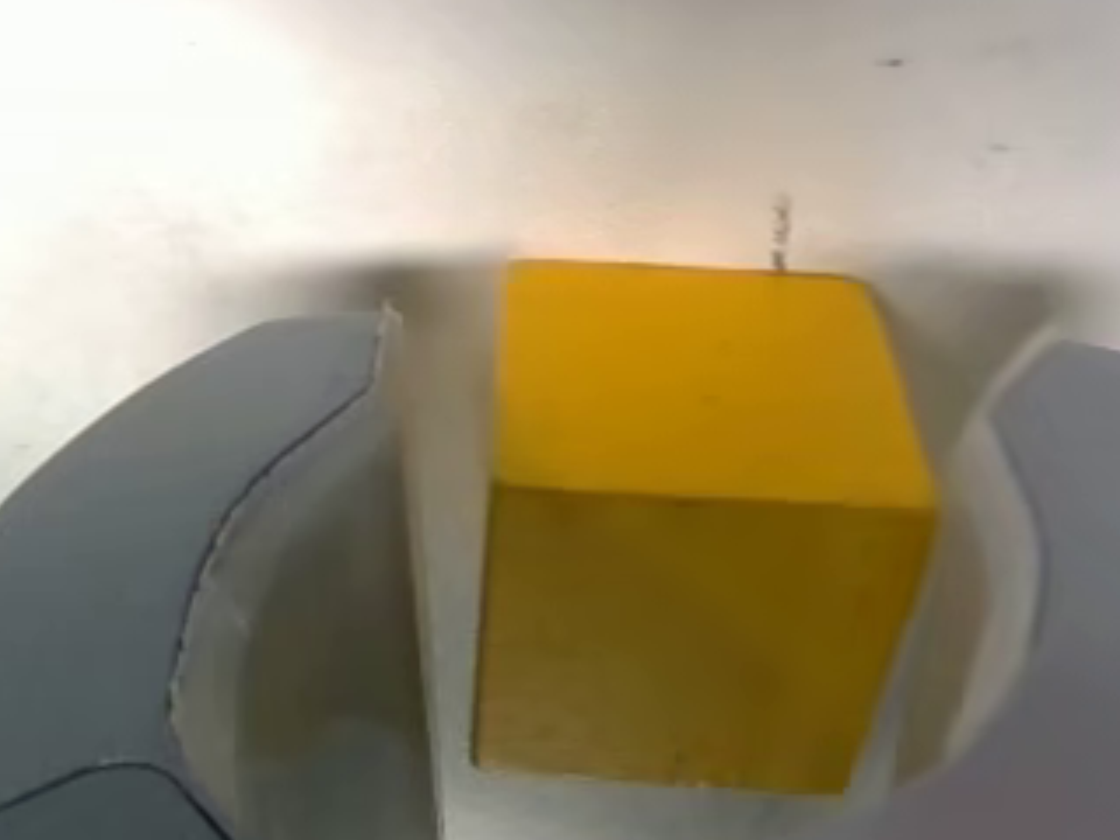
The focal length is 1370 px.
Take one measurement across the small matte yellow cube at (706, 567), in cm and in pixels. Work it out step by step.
Actual size ~ 5.4 cm
Edge pixels: (693, 782), (726, 272)
Size in the image = sqrt((726 - 693)**2 + (782 - 272)**2) = 511 px
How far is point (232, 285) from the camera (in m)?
0.157
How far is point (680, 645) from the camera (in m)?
0.123
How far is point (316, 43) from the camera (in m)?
0.139
